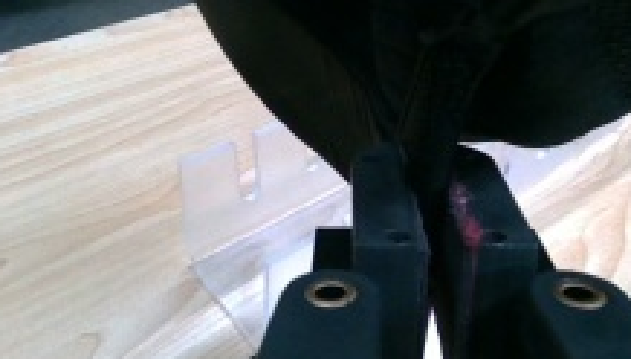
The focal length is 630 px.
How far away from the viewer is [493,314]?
0.082m

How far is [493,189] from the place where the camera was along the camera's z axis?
9.4 centimetres

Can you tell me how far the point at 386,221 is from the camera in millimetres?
86

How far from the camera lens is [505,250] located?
7.9 cm

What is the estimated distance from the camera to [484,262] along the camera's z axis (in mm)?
79

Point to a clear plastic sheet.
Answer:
(241, 209)
